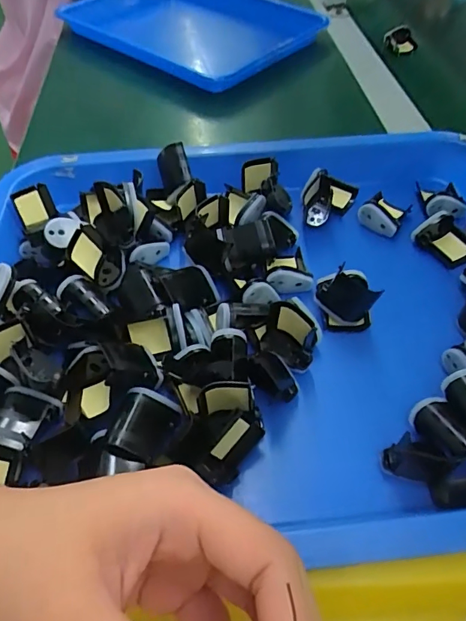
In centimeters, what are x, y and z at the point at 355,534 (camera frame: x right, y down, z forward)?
(5.6, 10.3, 21.0)

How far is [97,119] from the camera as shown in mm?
677

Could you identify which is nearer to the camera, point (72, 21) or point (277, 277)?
point (277, 277)

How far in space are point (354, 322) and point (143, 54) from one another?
1.566ft

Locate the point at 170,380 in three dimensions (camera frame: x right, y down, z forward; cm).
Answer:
(-4.0, 4.5, 29.3)

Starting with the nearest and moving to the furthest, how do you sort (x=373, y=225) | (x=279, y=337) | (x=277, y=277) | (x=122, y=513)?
(x=122, y=513), (x=279, y=337), (x=277, y=277), (x=373, y=225)

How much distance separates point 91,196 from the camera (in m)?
0.354

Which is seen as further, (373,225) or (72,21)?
(72,21)

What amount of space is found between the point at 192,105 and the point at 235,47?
191 millimetres

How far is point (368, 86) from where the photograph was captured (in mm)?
776

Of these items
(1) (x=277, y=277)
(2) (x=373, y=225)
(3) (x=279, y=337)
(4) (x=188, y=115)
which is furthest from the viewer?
(4) (x=188, y=115)

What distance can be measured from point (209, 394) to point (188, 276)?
3.98 inches

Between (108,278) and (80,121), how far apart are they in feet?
1.474

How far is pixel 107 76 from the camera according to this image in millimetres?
630

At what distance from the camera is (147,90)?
606 mm

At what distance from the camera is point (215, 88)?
55.7 centimetres

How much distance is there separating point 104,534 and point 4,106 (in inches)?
54.93

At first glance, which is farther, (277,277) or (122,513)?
(277,277)

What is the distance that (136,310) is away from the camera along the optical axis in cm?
31.3

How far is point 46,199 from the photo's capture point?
0.392 meters

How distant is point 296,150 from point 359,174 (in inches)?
2.54

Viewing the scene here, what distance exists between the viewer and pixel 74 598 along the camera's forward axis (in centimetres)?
12.0

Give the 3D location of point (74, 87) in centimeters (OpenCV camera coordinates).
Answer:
(-22.8, -32.0, 65.0)
